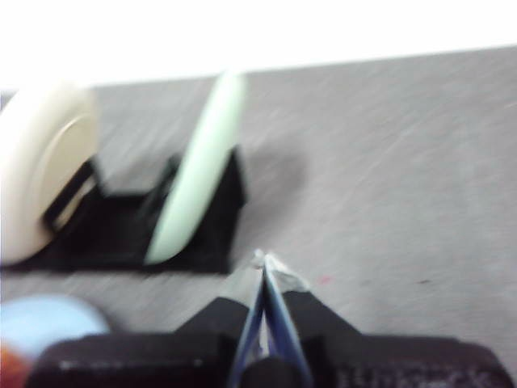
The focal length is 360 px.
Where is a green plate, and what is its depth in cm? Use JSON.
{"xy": [198, 170], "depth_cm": 26.3}
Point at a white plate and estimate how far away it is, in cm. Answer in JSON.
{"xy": [40, 170], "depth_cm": 32.1}
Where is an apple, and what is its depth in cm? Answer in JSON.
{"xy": [9, 366], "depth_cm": 25.0}
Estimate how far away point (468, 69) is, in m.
0.635
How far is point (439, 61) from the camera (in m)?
0.678
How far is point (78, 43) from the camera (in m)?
0.767
